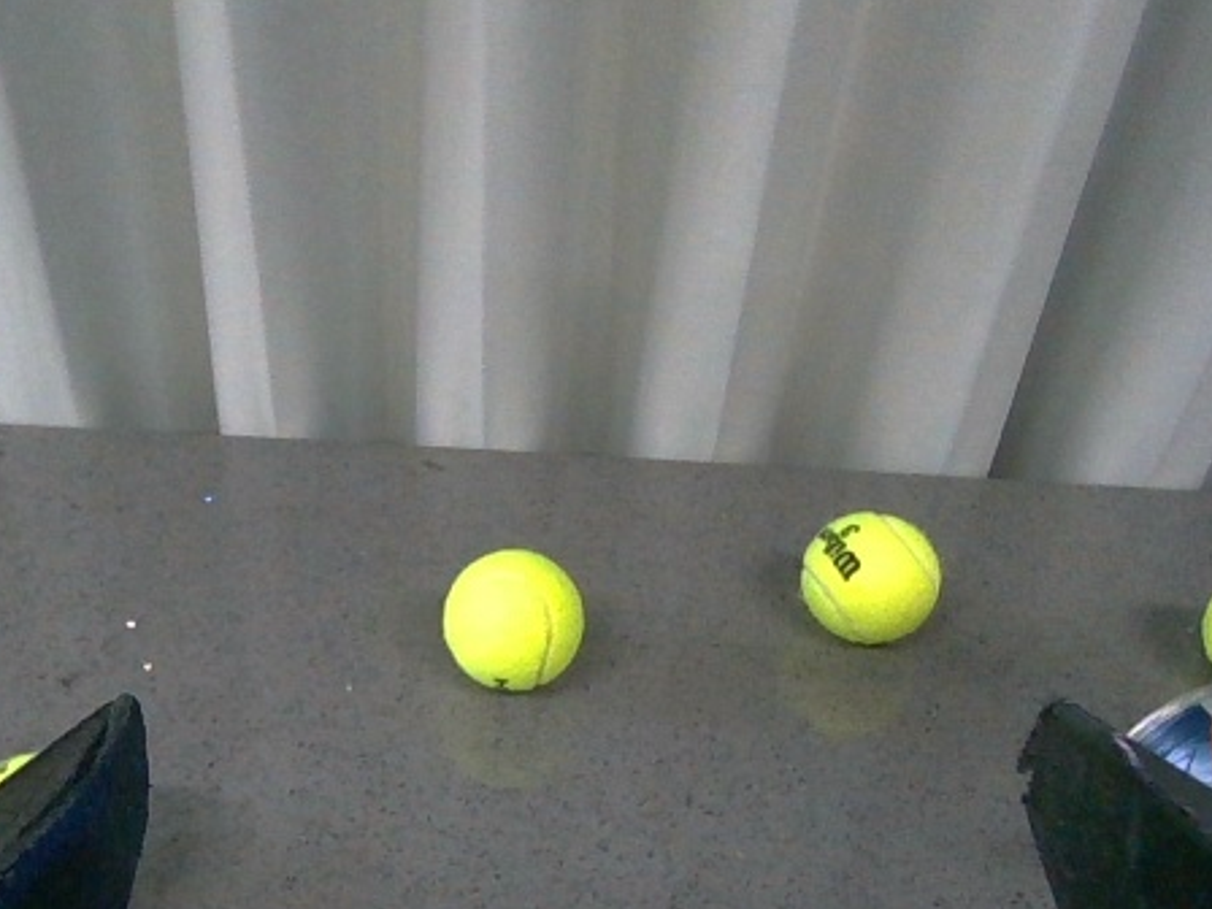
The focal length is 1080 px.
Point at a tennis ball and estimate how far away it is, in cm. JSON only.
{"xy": [515, 610], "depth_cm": 49.7}
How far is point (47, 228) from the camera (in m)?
0.670
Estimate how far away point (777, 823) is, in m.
0.465
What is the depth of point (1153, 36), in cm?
61.2
